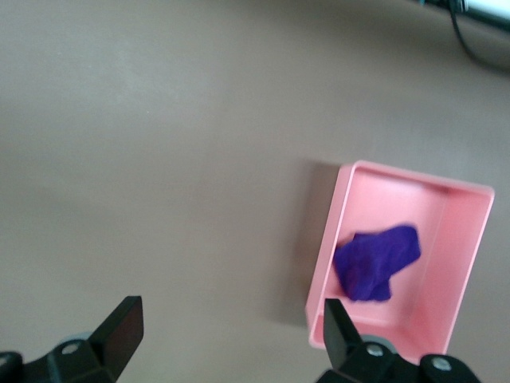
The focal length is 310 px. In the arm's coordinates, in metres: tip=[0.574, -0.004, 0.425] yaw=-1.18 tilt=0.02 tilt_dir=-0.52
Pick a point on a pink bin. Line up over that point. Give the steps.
Pink bin: at (335, 239)
Going straight down, the gripper lands at: (246, 200)
Gap right in the picture ≈ 0.147 m
Gap up in the picture ≈ -0.056 m
Picture right, in the arm's axes = (cos(yaw), sin(yaw)) = (cos(-1.18), sin(-1.18)) = (0.381, -0.925)
Picture up, in the arm's axes = (-sin(yaw), cos(yaw)) = (0.925, 0.381)
Move = gap right · picture right + gap up · picture up = 0.147 · (0.381, -0.925) + (-0.056) · (0.925, 0.381) = (0.004, -0.157) m
Target = tip + move = (0.574, -0.004) + (0.004, -0.157) = (0.578, -0.161) m
Distance to move = √(0.004² + (-0.157)²) = 0.157 m
Lined up to begin with (within 0.02 m)? 0.157 ≥ 0.02, so no
